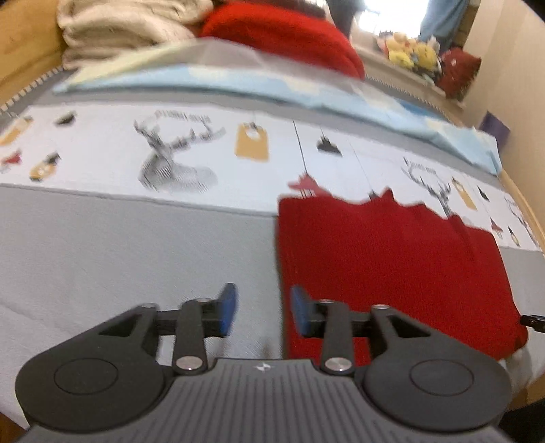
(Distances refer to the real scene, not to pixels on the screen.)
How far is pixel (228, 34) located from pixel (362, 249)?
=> 72.3 cm
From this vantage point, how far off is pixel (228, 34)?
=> 60.0 cm
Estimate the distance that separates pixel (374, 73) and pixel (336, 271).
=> 134.4 cm
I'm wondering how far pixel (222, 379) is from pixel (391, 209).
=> 38.7 cm
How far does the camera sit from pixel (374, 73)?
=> 112.3 cm
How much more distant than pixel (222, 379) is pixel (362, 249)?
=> 24.6 cm
